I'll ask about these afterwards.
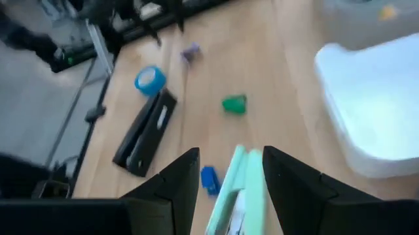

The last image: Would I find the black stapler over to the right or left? Left.
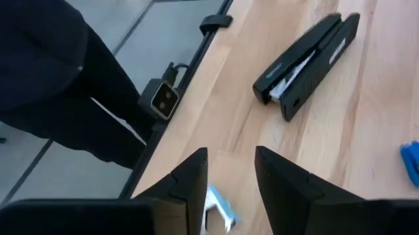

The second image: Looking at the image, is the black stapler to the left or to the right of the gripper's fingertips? Right.
